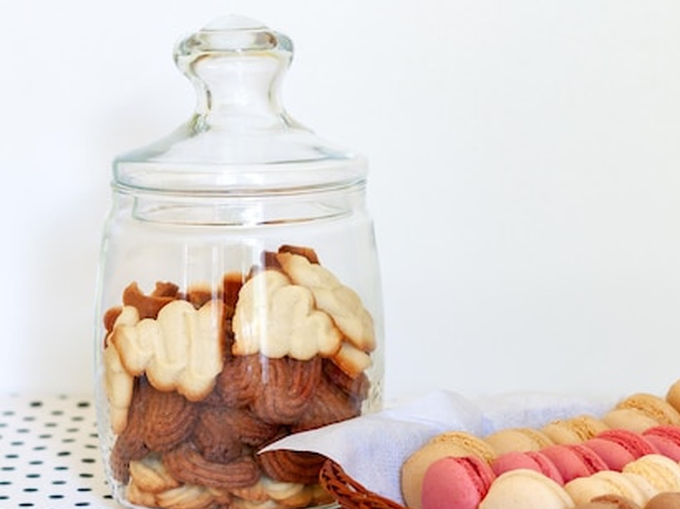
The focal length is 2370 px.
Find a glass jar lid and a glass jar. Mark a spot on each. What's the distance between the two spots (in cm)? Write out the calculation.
Glass jar lid: at (239, 125), depth ≈ 108.0 cm
Glass jar: at (236, 300), depth ≈ 104.3 cm
Gap across the image ≈ 8.1 cm
Depth gap = 108.0 - 104.3 = 3.7 cm
Total distance = sqrt(gap across the image^2 + depth gap^2) = sqrt(8.1^2 + 3.7^2) = 8.9 cm
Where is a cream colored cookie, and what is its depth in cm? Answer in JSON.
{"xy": [174, 347], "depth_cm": 103.3}
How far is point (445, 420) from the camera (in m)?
1.085
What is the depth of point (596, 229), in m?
1.347
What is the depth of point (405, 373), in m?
1.377
